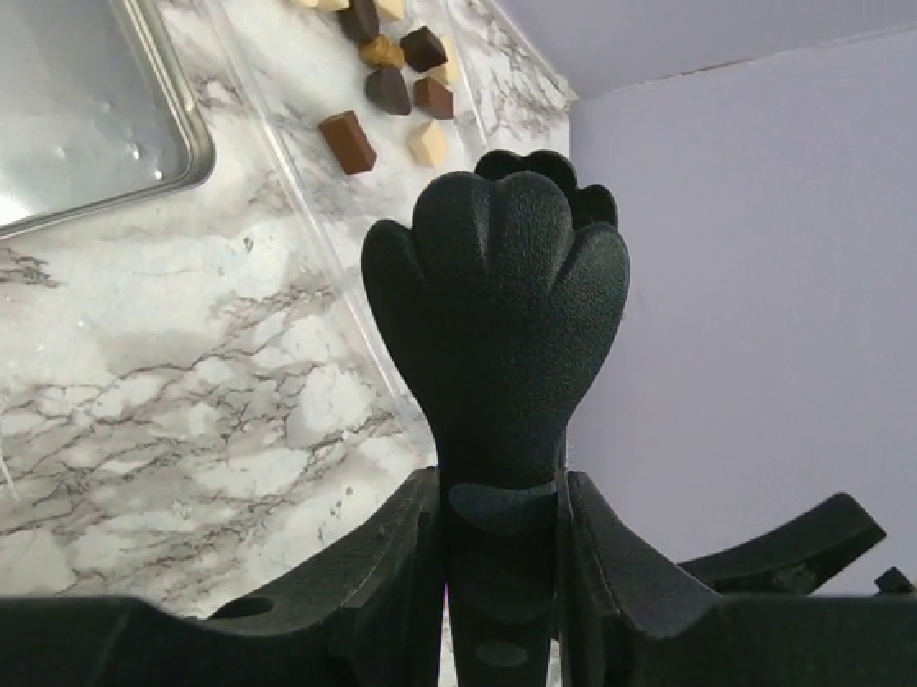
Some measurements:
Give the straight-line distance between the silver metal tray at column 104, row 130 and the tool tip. 26.4 centimetres
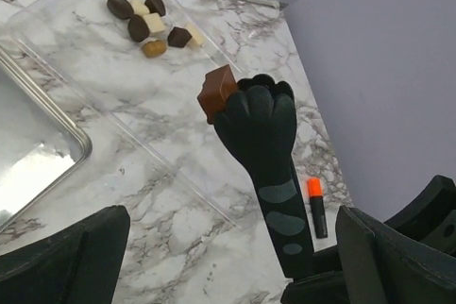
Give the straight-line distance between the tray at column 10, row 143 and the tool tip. 31.1 centimetres
